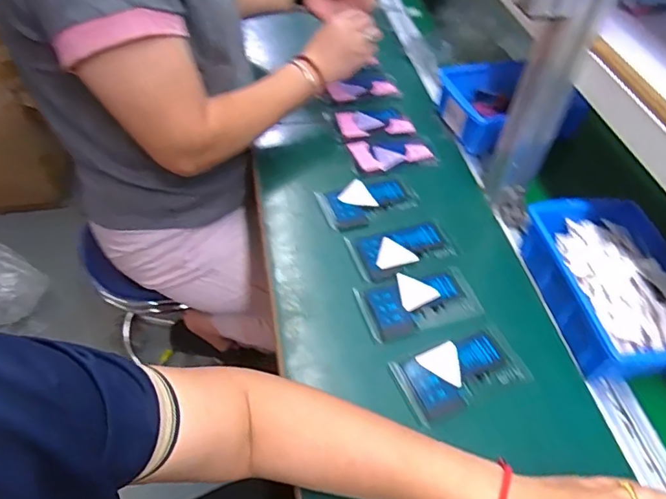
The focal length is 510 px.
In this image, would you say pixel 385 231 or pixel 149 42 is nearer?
pixel 149 42

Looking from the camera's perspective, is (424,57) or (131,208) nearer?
(131,208)

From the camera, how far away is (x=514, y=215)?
0.670m

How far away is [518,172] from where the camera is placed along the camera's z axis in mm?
639

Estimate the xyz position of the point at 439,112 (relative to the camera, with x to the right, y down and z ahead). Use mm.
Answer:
(165, -213, 807)

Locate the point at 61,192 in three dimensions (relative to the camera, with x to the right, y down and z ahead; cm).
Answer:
(-78.9, -16.5, 146.5)

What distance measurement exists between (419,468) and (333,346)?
0.176 m

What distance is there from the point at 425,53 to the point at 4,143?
1.103 m

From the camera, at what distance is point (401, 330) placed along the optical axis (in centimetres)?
55.0

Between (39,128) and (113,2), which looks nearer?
(113,2)

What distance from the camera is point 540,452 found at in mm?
468

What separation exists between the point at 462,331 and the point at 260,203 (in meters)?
0.298

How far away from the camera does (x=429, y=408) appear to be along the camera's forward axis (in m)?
0.495

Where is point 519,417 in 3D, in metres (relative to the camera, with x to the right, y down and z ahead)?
(0.174, 0.158, 0.489)

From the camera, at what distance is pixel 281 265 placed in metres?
0.599

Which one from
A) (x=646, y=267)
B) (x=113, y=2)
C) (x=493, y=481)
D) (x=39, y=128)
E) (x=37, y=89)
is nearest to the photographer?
(x=493, y=481)

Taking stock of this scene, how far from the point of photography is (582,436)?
0.481 m

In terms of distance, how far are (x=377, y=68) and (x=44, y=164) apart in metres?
1.015

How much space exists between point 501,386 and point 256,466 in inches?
9.91

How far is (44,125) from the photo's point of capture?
52.05 inches

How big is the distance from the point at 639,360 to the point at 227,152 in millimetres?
500

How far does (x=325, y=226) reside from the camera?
2.101 feet

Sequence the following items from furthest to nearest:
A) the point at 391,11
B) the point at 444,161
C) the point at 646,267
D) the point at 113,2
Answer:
the point at 391,11 → the point at 444,161 → the point at 646,267 → the point at 113,2
